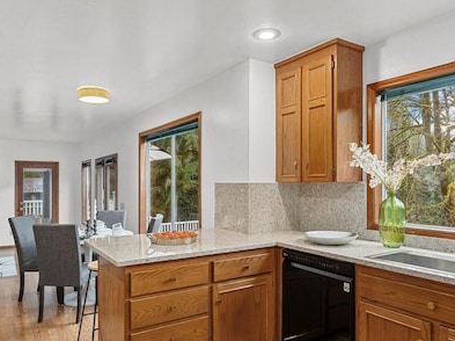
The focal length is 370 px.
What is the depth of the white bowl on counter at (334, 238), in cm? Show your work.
Endpoints: (304, 237), (357, 237)
Real span ≈ 38.1 cm
Span in pixels = 357 - 304 = 53 px
Distance = focal length × real span / span in pixels = 370 × 38.1 / 53 = 266.0 cm
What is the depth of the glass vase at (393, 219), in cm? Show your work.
Endpoints: (392, 191), (392, 248)
Real span ≈ 37.6 cm
Span in pixels = 248 - 191 = 57 px
Distance = focal length × real span / span in pixels = 370 × 37.6 / 57 = 244.1 cm
